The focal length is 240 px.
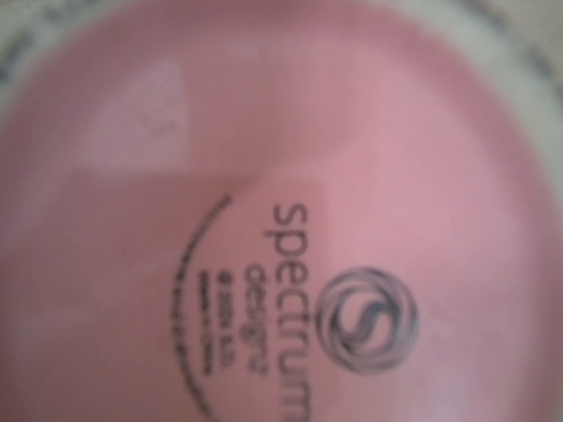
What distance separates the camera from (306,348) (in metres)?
0.098

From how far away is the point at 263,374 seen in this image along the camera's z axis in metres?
0.098

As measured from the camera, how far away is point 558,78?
0.474ft

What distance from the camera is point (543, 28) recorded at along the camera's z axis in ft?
0.470

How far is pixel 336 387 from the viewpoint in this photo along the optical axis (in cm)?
14.0

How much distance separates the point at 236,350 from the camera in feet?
0.320

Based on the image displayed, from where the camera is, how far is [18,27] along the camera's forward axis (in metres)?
0.140

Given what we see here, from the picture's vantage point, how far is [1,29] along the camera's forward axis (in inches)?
5.51
